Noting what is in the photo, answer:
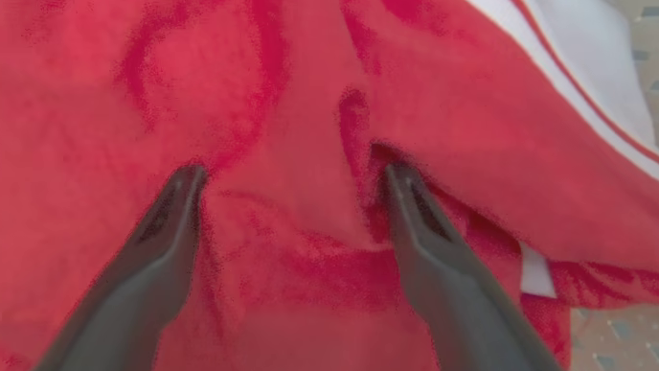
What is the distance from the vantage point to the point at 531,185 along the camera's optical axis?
0.352 feet

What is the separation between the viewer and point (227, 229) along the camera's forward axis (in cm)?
9.9

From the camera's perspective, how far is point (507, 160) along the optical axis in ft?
0.34

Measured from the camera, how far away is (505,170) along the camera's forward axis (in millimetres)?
105

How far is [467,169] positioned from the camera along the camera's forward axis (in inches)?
4.14

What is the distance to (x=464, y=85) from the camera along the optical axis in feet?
0.34

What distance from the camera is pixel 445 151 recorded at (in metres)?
0.10

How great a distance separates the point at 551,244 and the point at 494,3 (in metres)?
0.06

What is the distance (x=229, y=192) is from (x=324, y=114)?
2.7 cm

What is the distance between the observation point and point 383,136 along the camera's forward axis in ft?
0.33

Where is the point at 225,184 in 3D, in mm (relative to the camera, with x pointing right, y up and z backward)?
(-22, 0, -100)

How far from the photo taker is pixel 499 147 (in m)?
0.10

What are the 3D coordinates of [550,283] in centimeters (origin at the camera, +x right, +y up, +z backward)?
(5.8, -2.5, -12.7)

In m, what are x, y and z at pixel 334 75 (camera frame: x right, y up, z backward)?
(0.001, 0.022, -0.092)
